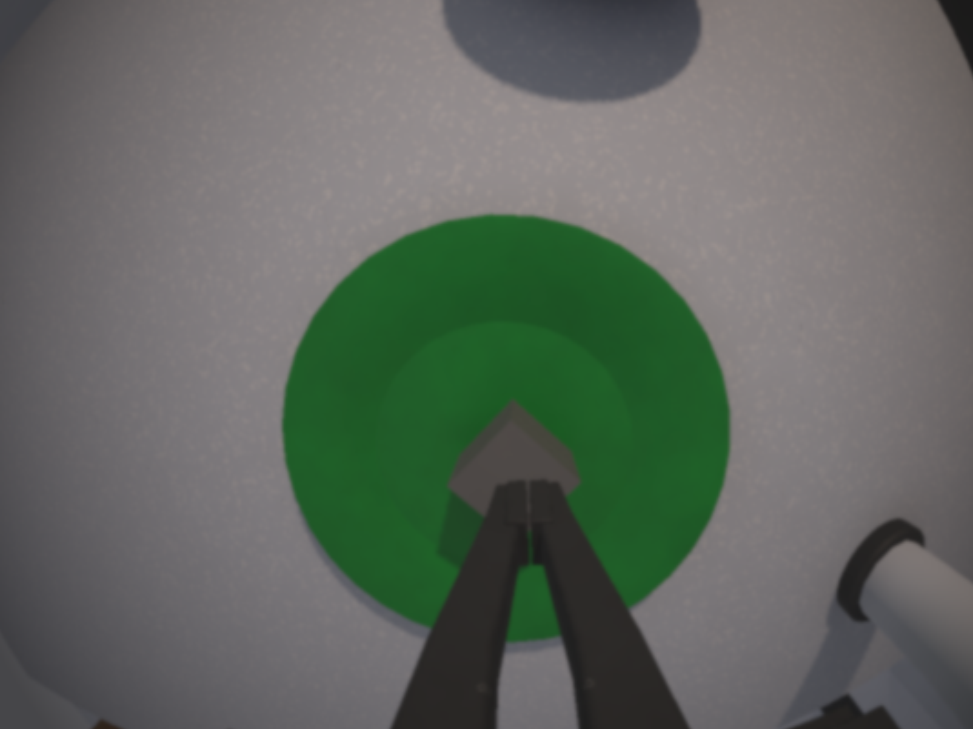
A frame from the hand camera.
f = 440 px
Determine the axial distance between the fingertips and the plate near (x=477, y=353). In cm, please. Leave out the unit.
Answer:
7.8
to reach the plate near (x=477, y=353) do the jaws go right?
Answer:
No.
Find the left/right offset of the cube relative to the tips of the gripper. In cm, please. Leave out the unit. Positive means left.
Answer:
0.6
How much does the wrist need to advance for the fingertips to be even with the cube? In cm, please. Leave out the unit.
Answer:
3.5
